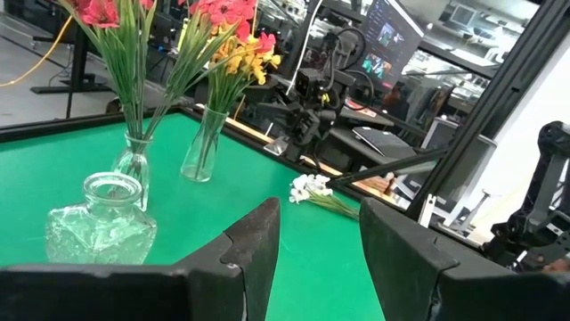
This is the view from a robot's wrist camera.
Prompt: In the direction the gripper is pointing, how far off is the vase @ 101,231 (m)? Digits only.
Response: 0.115

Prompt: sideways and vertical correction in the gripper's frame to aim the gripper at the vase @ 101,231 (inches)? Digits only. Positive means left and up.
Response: (6.7, -3.3)

